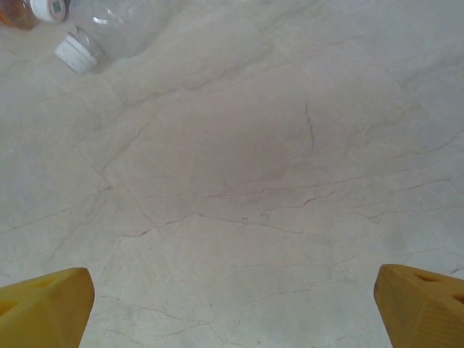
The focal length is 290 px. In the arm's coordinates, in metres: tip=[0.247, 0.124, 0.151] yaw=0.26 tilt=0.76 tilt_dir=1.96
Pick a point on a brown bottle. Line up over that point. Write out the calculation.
Brown bottle: pixel (18, 14)
Going straight down, the gripper lands at: (254, 270)
Gap right in the picture ≈ -0.233 m
Gap up in the picture ≈ 0.253 m
Picture right, in the arm's axes = (cos(yaw), sin(yaw)) = (cos(0.26), sin(0.26)) = (0.966, 0.257)
Picture up, in the arm's axes = (-sin(yaw), cos(yaw)) = (-0.257, 0.966)
Move = gap right * picture right + gap up * picture up = -0.233 * (0.966, 0.257) + 0.253 * (-0.257, 0.966) = (-0.290, 0.185) m
New position = tip + move = (0.247, 0.124) + (-0.290, 0.185) = (-0.043, 0.309) m
Length of the move = sqrt((-0.290)^2 + 0.185^2) = 0.344 m
Lined up before moving (within 0.02 m)? 0.344 >= 0.02, so no
